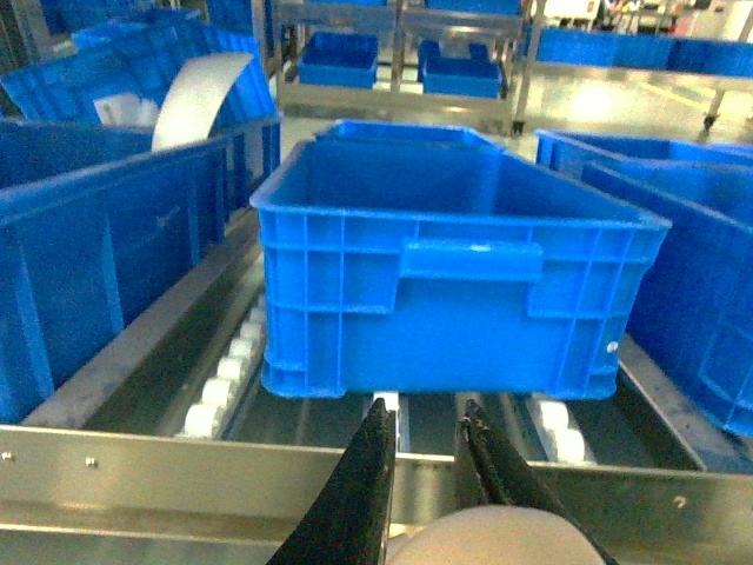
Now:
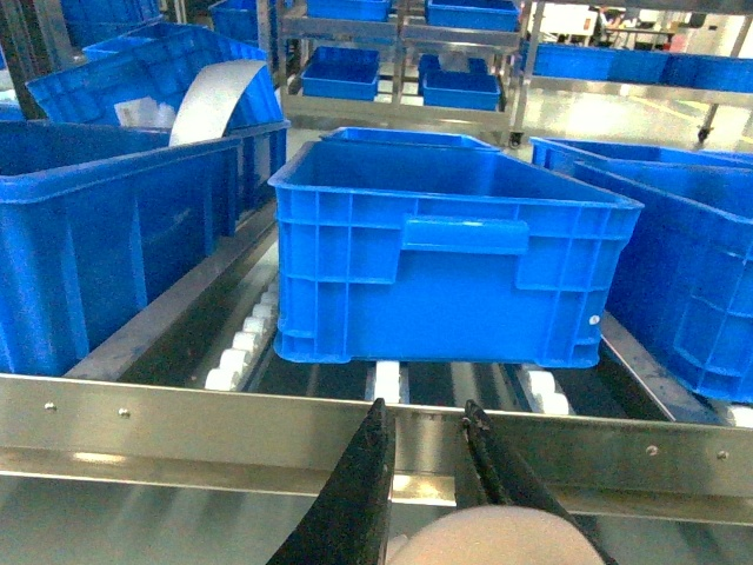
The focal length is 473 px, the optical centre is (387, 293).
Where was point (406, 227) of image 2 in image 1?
[406, 253]
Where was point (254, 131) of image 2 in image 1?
[245, 128]
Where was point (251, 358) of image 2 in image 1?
[237, 387]
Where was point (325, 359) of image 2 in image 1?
[317, 393]
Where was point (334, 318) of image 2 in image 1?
[326, 349]
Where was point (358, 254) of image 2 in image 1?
[352, 281]
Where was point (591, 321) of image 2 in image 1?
[608, 349]
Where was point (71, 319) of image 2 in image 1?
[31, 355]
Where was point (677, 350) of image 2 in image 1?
[703, 379]
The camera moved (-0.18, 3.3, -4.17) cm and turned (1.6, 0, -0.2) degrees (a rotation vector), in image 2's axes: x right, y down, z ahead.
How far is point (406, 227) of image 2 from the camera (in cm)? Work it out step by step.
Match in image 1: (406, 253)
Lens distortion: small
Corrected for the turn = (406, 253) rotated by (-1.6, 0, 0.2) degrees = (406, 266)
Disparity in y = 266 - 227 = 39 px
Pixels from centre = 266 - 293 = -27 px
Depth = (focal length × move down - pixels from centre × move ahead) / disparity = (473 × 3.3 - (-27) × (-4.17)) / 39 = (1560.9 - 112.59) / 39 = 1448.31 / 39 = 37.1 cm
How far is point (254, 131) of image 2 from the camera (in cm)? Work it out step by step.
Match in image 1: (245, 128)
Lens distortion: small
Corrected for the turn = (245, 128) rotated by (-1.6, 0, 0.2) degrees = (247, 142)
Disparity in y = 142 - 131 = 11 px
Pixels from centre = 142 - 293 = -151 px
Depth = (focal length × move down - pixels from centre × move ahead) / disparity = (473 × 3.3 - (-151) × (-4.17)) / 11 = (1560.9 - 629.67) / 11 = 931.23 / 11 = 84.7 cm
